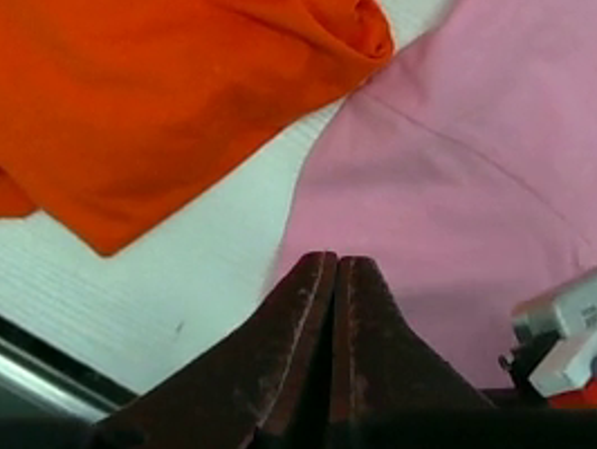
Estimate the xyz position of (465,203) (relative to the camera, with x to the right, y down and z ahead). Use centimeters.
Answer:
(8.1, -1.0, 42.0)

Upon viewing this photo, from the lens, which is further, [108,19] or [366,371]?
[108,19]

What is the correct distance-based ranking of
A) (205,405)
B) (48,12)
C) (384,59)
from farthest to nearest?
(384,59), (48,12), (205,405)

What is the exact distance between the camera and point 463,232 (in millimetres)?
421

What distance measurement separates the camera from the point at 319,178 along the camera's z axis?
0.414 meters

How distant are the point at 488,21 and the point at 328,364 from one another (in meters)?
0.321

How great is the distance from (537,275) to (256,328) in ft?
1.112

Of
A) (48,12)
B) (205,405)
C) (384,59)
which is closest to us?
(205,405)

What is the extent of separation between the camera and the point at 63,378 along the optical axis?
41.2cm

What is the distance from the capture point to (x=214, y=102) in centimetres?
36.9

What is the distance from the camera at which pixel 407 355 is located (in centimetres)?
9.7

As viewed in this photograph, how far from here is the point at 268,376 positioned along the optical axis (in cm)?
9.3

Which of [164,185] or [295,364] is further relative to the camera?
[164,185]

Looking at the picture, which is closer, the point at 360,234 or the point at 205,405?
the point at 205,405

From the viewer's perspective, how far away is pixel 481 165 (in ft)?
1.374

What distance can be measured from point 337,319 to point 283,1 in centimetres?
27.2

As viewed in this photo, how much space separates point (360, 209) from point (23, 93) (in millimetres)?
157

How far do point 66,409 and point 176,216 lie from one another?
0.100m

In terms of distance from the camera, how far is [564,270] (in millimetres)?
426

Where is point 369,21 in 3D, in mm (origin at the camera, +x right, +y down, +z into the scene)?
(31, -89, 378)

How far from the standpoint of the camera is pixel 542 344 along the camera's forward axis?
0.844 feet

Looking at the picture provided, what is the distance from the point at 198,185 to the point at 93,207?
0.156ft

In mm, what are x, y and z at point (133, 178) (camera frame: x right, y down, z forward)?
(-70, -20, 381)
